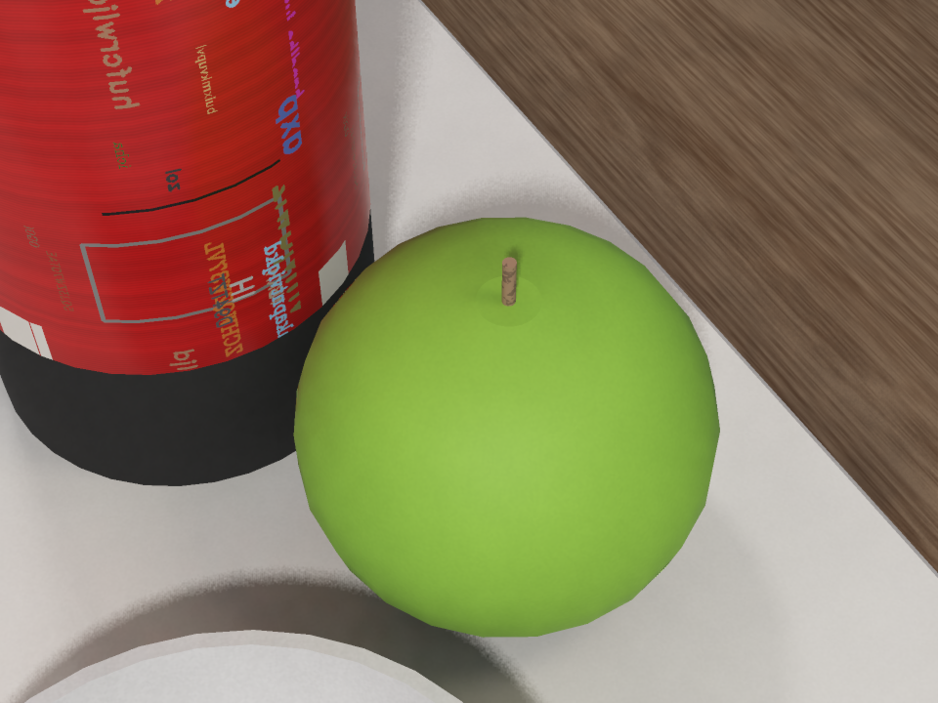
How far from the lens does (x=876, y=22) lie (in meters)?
1.861

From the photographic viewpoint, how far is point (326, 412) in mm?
293

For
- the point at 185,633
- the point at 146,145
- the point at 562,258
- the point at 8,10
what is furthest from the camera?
the point at 185,633

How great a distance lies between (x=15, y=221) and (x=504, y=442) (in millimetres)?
97

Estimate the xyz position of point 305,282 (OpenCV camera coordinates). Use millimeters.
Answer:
(-32, -14, 323)

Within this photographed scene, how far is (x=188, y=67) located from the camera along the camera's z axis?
0.870 ft

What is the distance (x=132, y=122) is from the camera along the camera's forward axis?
0.269m

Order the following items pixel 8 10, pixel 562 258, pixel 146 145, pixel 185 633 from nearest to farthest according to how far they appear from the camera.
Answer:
pixel 8 10 < pixel 146 145 < pixel 562 258 < pixel 185 633

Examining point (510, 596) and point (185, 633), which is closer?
point (510, 596)

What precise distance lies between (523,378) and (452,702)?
6.0 centimetres

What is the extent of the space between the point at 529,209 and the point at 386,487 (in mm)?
137

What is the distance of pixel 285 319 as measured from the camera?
325mm

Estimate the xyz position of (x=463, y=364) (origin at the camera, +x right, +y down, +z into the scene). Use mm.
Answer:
(-1, 2, 280)

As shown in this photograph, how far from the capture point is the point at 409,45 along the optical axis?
17.39 inches

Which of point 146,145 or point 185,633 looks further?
point 185,633

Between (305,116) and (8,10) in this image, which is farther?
(305,116)

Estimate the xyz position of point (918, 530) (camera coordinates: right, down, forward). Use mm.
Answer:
(398, 159, 1439)

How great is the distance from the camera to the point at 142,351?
0.316 meters

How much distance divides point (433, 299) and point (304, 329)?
51mm

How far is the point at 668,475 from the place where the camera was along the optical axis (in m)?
0.288

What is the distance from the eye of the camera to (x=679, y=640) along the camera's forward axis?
329 mm

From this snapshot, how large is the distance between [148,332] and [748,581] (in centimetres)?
13.3

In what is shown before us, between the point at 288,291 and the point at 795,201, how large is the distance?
1426 millimetres
